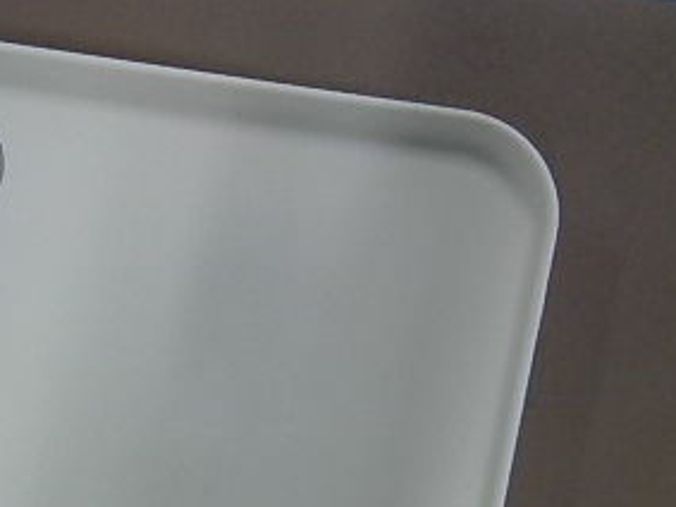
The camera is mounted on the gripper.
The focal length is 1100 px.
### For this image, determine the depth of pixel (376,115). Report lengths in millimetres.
Roughly 363 mm

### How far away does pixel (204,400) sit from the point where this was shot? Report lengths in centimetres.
Roughly 35.7 cm

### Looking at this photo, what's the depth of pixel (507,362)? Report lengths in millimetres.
Roughly 353 mm

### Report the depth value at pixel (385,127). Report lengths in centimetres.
Roughly 36.3 cm

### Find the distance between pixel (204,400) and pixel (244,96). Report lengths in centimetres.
Roughly 10.0 cm

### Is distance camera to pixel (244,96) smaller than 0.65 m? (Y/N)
Y

